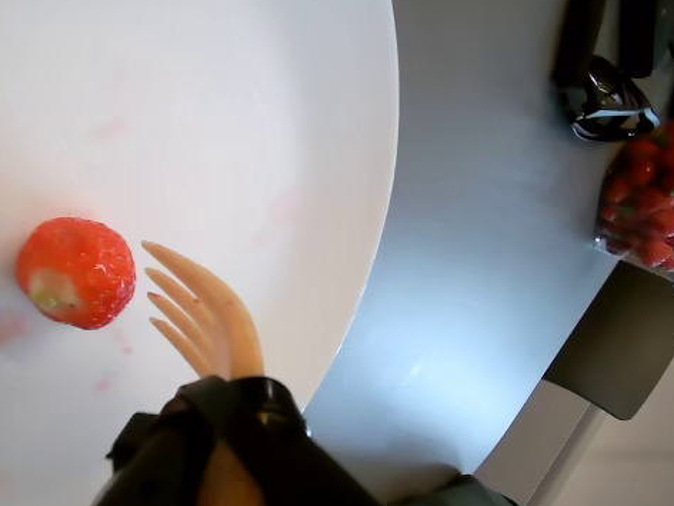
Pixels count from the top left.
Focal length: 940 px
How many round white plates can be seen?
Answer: just one
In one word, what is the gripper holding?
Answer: fork
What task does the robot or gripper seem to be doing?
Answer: spearing a strawberry with a fork
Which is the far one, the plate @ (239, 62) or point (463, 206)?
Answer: Point (463, 206).
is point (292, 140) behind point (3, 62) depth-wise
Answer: Yep.
